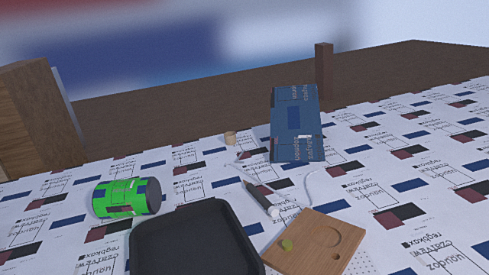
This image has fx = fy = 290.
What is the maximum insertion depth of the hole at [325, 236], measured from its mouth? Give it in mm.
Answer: 4mm
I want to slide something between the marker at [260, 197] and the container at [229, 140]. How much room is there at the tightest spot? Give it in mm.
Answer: 192mm
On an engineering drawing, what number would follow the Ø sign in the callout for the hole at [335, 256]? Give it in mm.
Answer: 12mm
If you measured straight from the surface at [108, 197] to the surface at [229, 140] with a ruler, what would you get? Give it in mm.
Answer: 351mm
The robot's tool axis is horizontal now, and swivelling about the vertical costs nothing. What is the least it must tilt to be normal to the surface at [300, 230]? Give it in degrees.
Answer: 90 degrees
